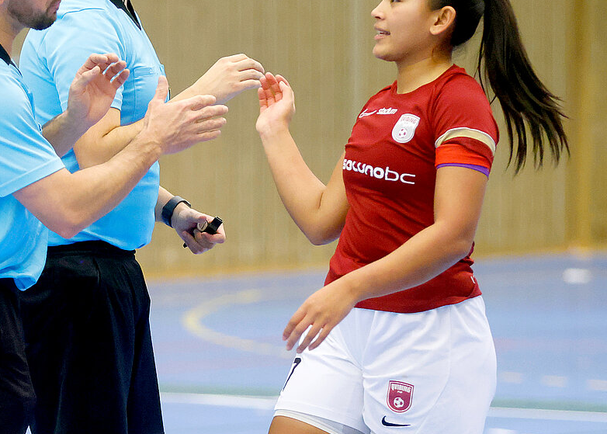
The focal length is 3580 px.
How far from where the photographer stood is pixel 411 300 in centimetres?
783

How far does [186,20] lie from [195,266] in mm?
2380

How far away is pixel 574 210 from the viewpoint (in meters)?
37.7

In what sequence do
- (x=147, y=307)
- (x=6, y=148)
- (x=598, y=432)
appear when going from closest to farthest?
(x=6, y=148) < (x=147, y=307) < (x=598, y=432)

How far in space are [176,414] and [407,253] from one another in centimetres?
1066

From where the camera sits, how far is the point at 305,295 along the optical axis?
29385 millimetres

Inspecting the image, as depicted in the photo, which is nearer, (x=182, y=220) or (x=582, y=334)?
(x=182, y=220)

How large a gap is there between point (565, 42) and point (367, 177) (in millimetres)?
29639

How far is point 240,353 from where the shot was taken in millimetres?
22577

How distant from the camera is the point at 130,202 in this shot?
334 inches

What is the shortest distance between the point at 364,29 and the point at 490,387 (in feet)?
88.0

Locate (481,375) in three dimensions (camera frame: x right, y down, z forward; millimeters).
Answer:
(392, 349, 7883)

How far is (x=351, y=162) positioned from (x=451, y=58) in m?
0.34

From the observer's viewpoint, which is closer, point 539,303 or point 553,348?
point 553,348

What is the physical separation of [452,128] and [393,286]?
0.39 meters

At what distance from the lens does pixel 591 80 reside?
123 ft

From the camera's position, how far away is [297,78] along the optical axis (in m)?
34.0

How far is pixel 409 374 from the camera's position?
7712 mm

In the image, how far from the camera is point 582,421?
17.6 m

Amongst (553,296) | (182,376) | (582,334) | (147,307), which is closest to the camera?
(147,307)

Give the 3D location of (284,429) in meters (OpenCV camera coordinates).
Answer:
(-0.04, 0.47, 7.83)

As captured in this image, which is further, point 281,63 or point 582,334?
point 281,63

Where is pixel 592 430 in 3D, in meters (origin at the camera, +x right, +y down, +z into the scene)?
(1.39, 1.02, 17.14)
